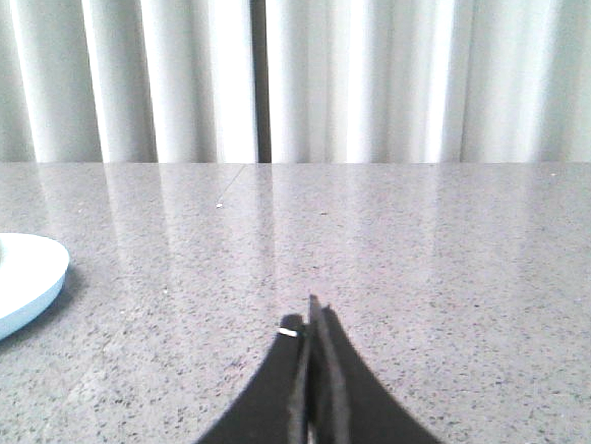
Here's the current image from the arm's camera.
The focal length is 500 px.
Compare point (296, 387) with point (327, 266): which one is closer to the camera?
Point (296, 387)
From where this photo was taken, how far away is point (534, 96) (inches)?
About 26.9 inches
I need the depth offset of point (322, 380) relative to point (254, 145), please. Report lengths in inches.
About -26.3 inches
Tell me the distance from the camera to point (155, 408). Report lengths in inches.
About 10.2 inches
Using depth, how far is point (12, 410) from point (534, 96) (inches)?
About 27.1 inches
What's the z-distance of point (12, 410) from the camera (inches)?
About 10.2 inches
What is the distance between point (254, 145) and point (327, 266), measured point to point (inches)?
About 15.2 inches
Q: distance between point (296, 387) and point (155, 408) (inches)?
About 8.0 inches
